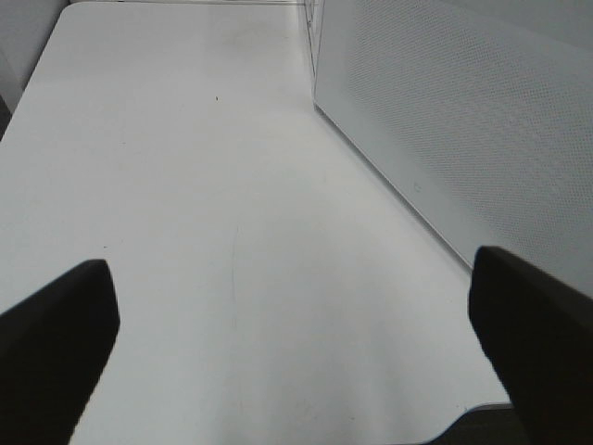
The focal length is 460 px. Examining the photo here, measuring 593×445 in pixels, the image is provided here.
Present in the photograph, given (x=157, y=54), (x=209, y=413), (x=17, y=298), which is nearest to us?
(x=209, y=413)

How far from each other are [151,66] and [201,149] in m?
0.17

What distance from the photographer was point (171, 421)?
320 mm

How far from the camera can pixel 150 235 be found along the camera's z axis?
1.375 ft

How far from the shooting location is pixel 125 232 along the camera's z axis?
1.379 ft

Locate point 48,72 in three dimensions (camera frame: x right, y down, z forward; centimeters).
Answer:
(-30.2, -15.9, 56.7)

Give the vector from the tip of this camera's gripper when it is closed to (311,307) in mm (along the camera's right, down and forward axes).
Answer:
(14, 56, 260)

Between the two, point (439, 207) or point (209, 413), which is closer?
point (209, 413)

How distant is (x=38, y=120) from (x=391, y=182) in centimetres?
39.2

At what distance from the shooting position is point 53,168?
466 millimetres

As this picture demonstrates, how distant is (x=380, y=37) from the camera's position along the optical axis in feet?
1.30

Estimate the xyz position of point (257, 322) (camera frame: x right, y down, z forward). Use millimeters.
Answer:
(-30, 97, 370)

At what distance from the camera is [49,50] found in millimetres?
597

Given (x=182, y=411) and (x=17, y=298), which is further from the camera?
(x=17, y=298)

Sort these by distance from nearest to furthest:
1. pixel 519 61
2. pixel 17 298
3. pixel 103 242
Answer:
pixel 519 61
pixel 17 298
pixel 103 242

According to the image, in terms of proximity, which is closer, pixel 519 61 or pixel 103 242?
pixel 519 61

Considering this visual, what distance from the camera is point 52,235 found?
414 mm

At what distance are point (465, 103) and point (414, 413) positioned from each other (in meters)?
0.23

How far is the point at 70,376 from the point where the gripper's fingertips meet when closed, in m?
0.05

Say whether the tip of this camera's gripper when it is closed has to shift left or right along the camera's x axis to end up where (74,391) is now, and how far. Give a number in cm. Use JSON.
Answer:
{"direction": "left", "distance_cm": 4.8}

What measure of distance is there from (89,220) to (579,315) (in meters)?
0.42

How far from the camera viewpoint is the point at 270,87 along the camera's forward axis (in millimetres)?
568

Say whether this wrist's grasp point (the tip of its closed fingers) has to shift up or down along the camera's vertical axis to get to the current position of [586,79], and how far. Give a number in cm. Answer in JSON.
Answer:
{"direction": "up", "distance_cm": 9.9}

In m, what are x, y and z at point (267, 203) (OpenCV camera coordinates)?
(-0.027, 0.001, 0.449)

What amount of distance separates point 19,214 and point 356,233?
0.31 m

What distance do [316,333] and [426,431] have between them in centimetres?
10.3

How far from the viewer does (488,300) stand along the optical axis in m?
0.11
